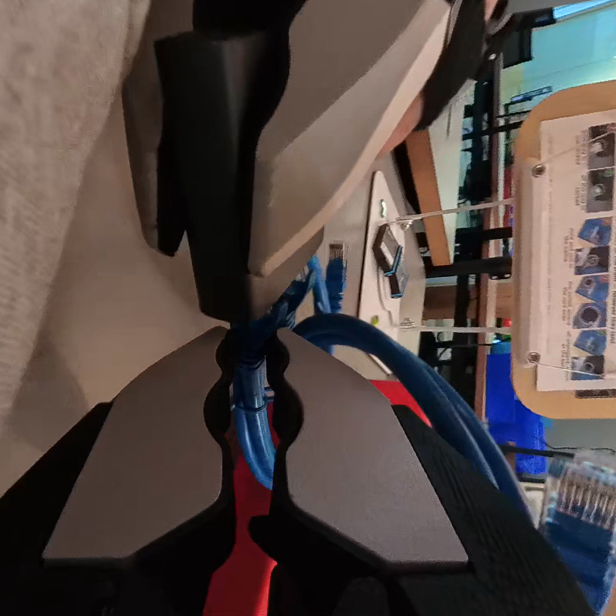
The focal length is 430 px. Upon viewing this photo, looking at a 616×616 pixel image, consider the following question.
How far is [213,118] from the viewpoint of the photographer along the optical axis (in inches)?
3.13

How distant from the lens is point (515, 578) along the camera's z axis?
62 millimetres

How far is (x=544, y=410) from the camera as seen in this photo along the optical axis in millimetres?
513

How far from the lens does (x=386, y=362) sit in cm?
12.1

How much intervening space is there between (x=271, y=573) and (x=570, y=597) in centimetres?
16.7

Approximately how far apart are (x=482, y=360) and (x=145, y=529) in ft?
6.366

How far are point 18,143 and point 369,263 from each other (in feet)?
1.562

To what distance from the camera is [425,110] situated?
10.9 centimetres

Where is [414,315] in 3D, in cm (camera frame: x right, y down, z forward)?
(17.3, 1.8, 76.3)

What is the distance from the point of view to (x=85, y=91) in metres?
0.074

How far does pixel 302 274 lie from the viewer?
142 mm

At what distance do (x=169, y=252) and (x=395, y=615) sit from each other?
8.3cm

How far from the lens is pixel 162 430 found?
8.2 centimetres

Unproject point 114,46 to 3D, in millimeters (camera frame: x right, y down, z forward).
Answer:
(-35, -46, 79)

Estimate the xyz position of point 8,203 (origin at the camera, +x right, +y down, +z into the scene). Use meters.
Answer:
(-0.034, -0.012, 0.047)

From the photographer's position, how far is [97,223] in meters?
0.174
